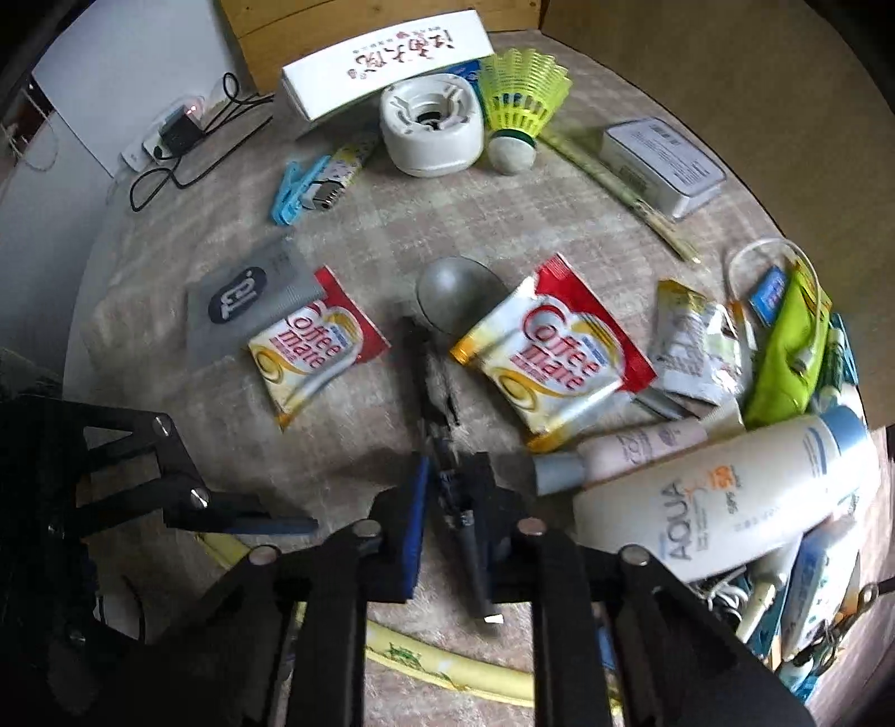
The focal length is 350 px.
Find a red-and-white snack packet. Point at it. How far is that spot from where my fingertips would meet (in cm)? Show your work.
Where the fingertips would meet: pixel (451, 467), depth ~ 12.9 cm
Red-and-white snack packet: pixel (551, 347), depth ~ 12.9 cm
Ahead = object depth - fingertip depth = 12.9 - 12.9 = 0.0 cm
Right of the fingertips ~ 3.9 cm
Down from the fingertips ~ -4.6 cm
Straight-line distance = sqrt(ahead**2 + right**2 + down**2) = sqrt(0.0**2 + 3.9**2 + (-4.6)**2) = 6.0 cm
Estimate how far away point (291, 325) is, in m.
0.148
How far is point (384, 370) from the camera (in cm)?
14.4
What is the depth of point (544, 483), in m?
0.110
